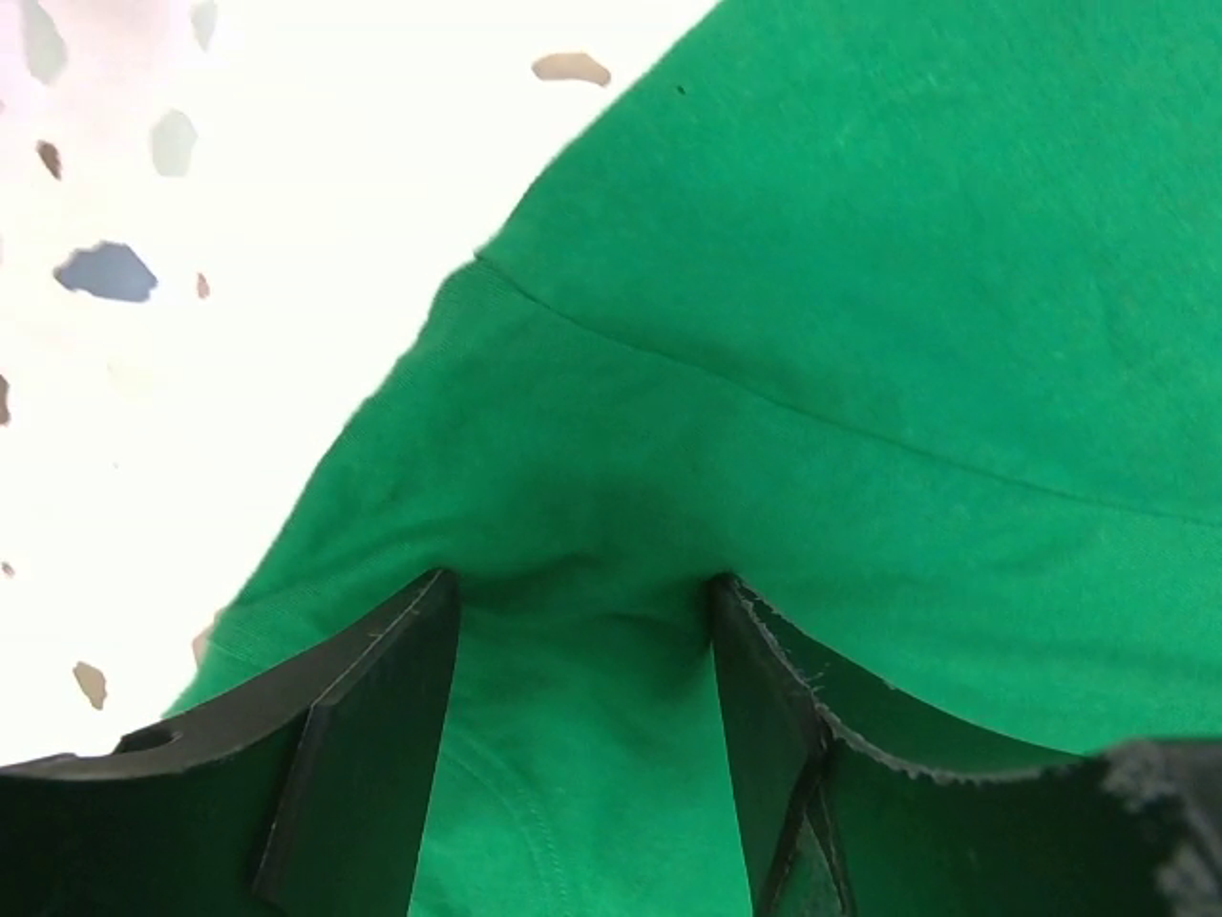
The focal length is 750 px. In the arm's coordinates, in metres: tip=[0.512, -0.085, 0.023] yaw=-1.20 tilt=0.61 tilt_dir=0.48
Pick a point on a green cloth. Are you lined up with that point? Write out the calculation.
Green cloth: at (846, 325)
Where the gripper would land, going straight down: (584, 578)
Gap right in the picture ≈ 0.049 m
Gap up in the picture ≈ 0.052 m
Picture right, in the arm's axes = (cos(yaw), sin(yaw)) = (cos(-1.20), sin(-1.20)) = (0.362, -0.932)
Picture up, in the arm's axes = (-sin(yaw), cos(yaw)) = (0.932, 0.362)
Move = gap right * picture right + gap up * picture up = 0.049 * (0.362, -0.932) + 0.052 * (0.932, 0.362) = (0.066, -0.027) m
Target = tip + move = (0.512, -0.085) + (0.066, -0.027) = (0.578, -0.112) m
Distance to move = sqrt(0.066^2 + (-0.027)^2) = 0.071 m
Lined up (within 0.02 m)? 0.071 >= 0.02, so no
